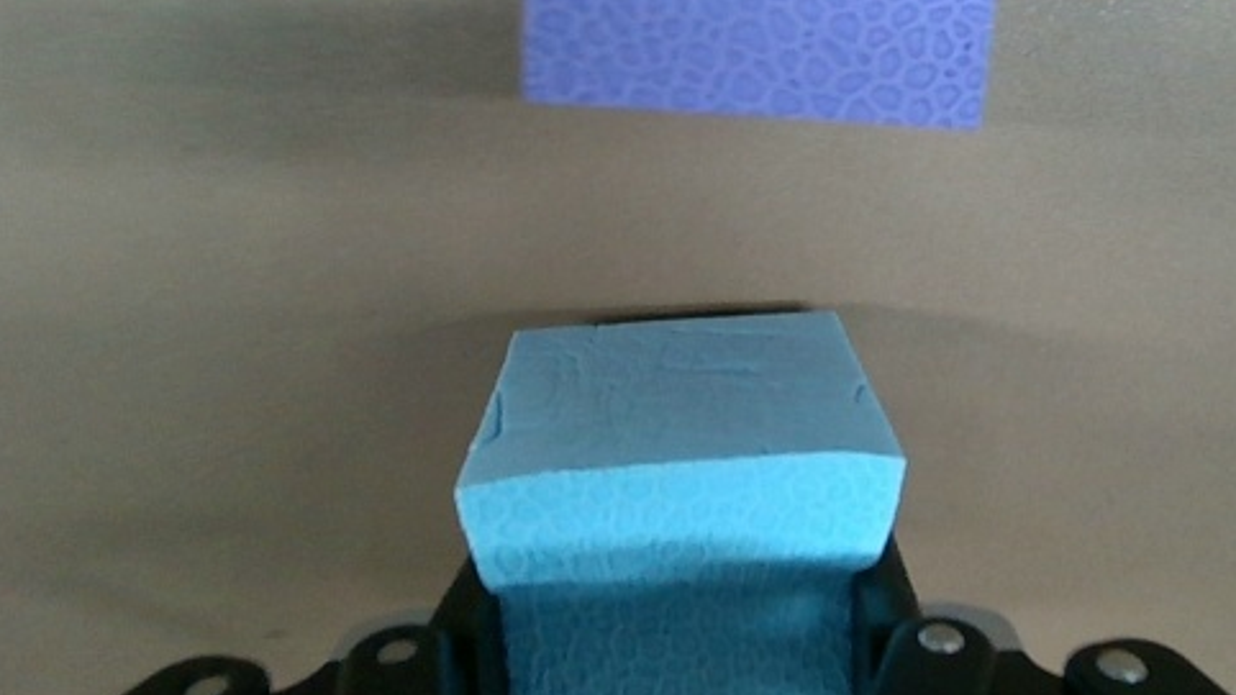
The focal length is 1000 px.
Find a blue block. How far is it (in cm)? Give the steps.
Pixel: (683, 485)
Opposite edges: (480, 573), (852, 573)
Apparent size = 852 − 480 = 372 px
True size ≈ 4.8 cm
Depth = focal length × true size / apparent size = 1000 × 4.8 / 372 = 12.9 cm
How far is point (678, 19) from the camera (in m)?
0.120
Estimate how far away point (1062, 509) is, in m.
0.202
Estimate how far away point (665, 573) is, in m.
0.129
